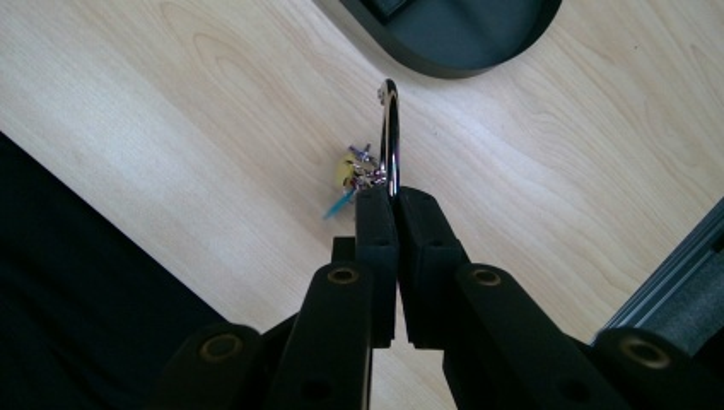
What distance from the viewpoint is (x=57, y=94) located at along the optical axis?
25.4 cm

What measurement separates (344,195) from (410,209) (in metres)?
0.184

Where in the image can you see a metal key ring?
[390,128]

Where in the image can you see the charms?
[356, 173]

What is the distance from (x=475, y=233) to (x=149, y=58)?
0.276 meters

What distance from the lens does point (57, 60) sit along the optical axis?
0.252 m

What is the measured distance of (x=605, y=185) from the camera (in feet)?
1.027

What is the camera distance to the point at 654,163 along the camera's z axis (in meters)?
0.317

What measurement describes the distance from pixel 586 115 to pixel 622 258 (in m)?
0.129

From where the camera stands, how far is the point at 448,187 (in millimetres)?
295

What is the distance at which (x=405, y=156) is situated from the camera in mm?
289

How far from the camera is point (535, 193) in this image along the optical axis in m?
0.305

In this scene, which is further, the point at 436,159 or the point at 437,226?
the point at 436,159

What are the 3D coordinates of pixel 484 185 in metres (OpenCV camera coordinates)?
(0.099, -0.016, 0.299)

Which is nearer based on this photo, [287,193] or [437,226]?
[437,226]

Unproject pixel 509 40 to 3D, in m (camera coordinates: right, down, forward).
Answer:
(0.115, -0.128, 0.287)

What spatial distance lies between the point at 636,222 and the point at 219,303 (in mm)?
353

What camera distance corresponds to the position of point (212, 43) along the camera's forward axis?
263 mm

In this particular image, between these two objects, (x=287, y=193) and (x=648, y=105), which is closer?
(x=287, y=193)
